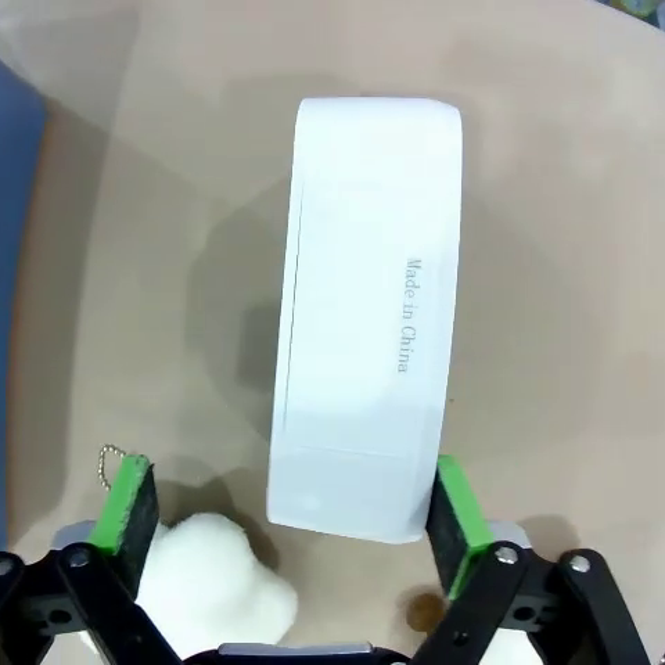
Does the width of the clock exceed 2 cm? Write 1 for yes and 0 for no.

1

